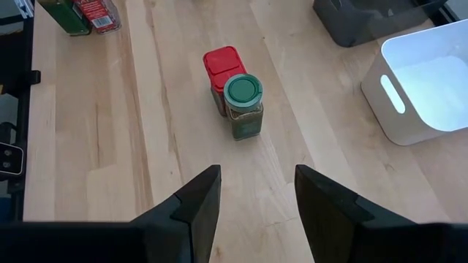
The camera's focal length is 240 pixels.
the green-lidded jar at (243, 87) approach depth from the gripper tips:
175 millimeters
